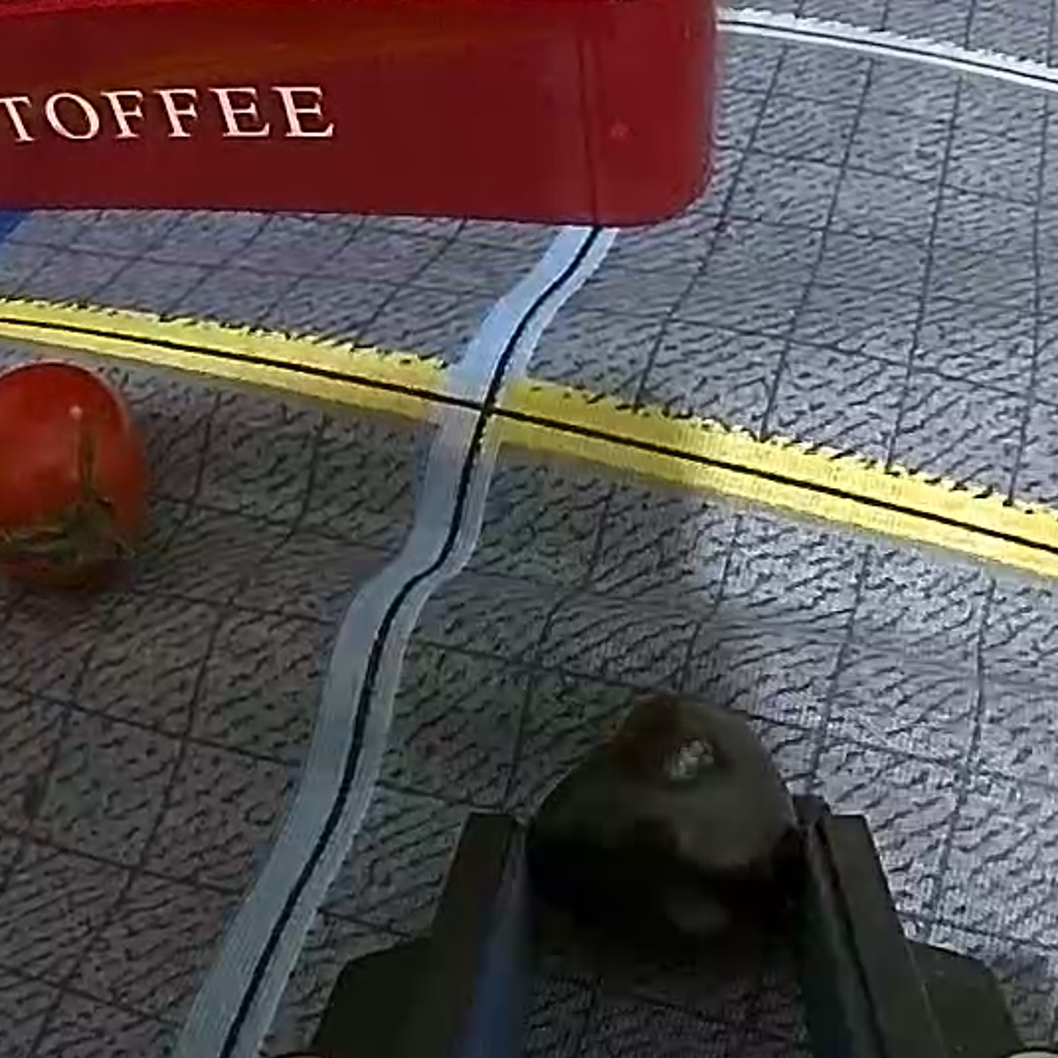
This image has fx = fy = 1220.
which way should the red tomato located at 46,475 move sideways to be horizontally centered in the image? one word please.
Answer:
right
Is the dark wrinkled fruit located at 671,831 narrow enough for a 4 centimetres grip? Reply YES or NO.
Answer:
YES
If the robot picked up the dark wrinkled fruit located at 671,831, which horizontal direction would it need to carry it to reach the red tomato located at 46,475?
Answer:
left
